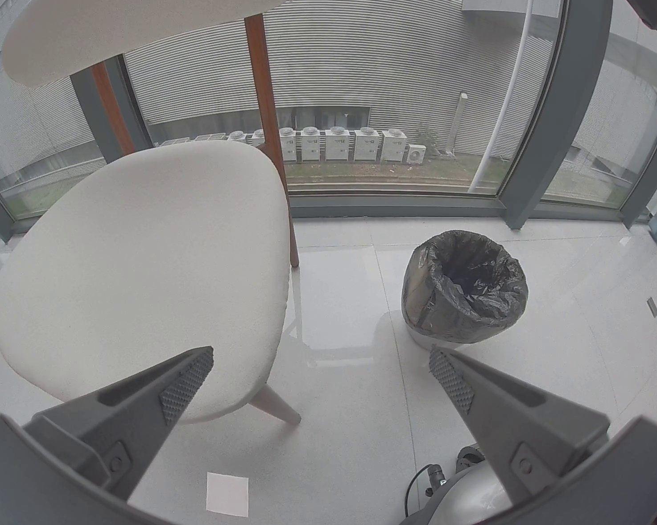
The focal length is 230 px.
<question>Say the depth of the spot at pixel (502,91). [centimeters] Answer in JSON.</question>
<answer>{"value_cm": 56.0}</answer>
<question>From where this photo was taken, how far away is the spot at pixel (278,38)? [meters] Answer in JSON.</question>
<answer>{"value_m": 0.441}</answer>
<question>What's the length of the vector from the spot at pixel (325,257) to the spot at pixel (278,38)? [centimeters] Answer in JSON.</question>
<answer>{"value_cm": 65.7}</answer>
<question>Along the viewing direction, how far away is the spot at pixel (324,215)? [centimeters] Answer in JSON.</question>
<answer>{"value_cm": 84.3}</answer>
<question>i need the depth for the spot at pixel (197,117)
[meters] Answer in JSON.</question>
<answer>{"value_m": 0.588}</answer>
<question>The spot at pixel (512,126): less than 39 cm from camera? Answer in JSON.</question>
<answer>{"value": false}</answer>
